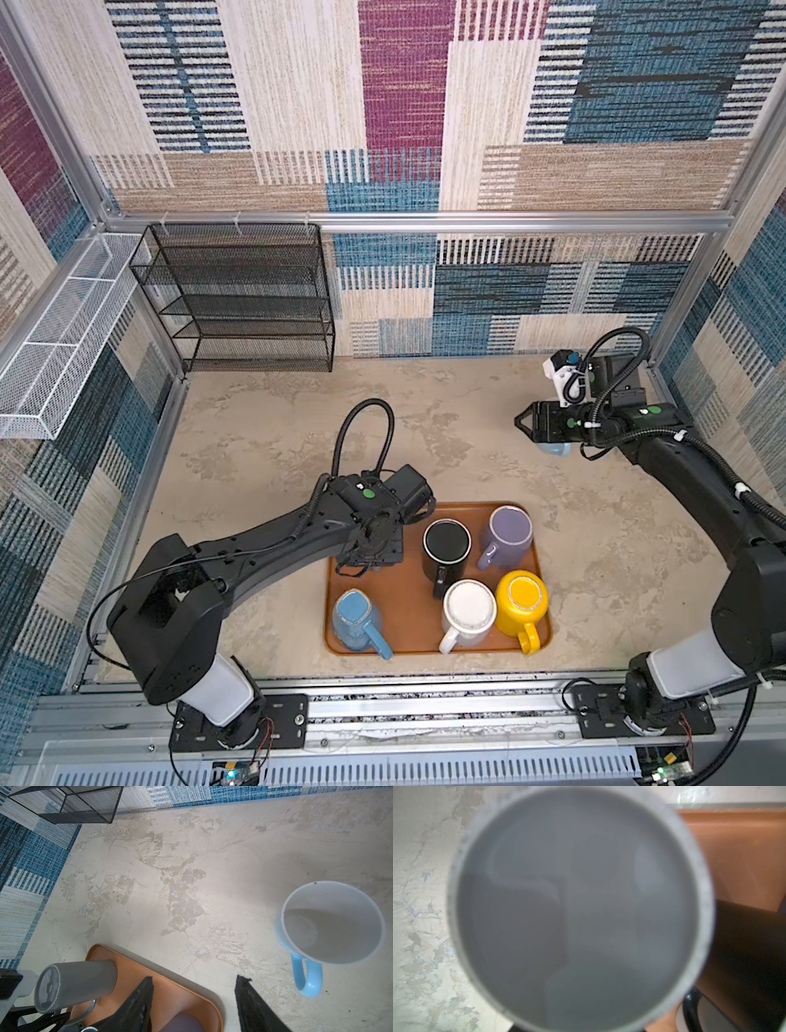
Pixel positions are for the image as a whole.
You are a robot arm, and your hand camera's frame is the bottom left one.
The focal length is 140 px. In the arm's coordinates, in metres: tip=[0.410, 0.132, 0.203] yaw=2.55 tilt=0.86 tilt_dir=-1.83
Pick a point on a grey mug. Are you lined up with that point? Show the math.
Grey mug: at (78, 982)
Going straight down, the gripper lands at: (228, 968)
Gap right in the picture ≈ -0.273 m
Gap up in the picture ≈ -0.021 m
Picture right, in the arm's axes = (cos(yaw), sin(yaw)) = (cos(2.55), sin(2.55)) = (-0.830, 0.558)
Picture up, in the arm's axes = (-sin(yaw), cos(yaw)) = (-0.558, -0.830)
Move = gap right × picture right + gap up × picture up = -0.273 × (-0.830, 0.558) + (-0.021) × (-0.558, -0.830) = (0.238, -0.135) m
New position = tip + move = (0.410, 0.132) + (0.238, -0.135) = (0.648, -0.003) m
Distance to move = √(0.238² + (-0.135)²) = 0.274 m
Lined up (within 0.02 m)? 0.274 ≥ 0.02, so no
